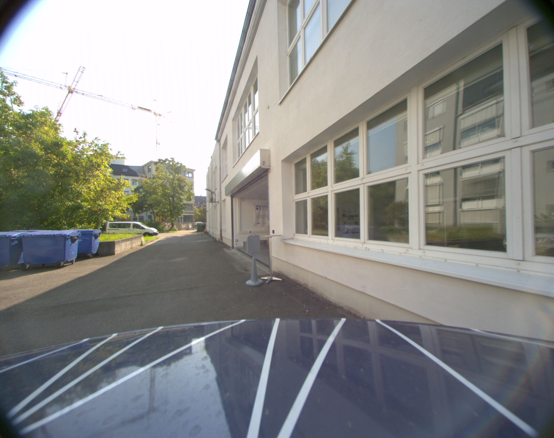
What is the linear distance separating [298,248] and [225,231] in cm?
992

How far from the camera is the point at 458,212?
7247mm

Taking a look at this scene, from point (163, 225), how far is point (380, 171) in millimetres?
41037

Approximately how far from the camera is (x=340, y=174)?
17.9ft

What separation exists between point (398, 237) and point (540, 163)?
6.50 m

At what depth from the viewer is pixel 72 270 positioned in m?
7.30

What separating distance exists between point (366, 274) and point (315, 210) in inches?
162

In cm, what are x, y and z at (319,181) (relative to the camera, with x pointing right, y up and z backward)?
(139, 133, -650)

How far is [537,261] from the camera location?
4.96 feet

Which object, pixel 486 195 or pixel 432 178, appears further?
pixel 486 195

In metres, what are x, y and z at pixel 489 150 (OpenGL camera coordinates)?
(4.09, 1.36, -3.76)

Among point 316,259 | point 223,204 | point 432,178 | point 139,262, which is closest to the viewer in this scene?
point 432,178

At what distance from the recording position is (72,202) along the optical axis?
1148cm

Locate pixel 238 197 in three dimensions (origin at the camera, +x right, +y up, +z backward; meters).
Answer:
(-2.33, 1.39, -11.55)

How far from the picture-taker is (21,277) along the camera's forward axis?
21.0ft

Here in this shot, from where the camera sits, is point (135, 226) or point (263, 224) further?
point (135, 226)

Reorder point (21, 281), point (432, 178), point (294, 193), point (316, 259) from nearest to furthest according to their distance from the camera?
point (432, 178) < point (316, 259) < point (294, 193) < point (21, 281)

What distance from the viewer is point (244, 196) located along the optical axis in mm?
10299

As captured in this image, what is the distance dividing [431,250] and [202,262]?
8363 millimetres

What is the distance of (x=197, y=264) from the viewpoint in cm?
830

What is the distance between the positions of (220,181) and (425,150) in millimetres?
15093

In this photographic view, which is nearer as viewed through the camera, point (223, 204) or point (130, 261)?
point (130, 261)

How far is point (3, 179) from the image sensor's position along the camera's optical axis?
9209 mm
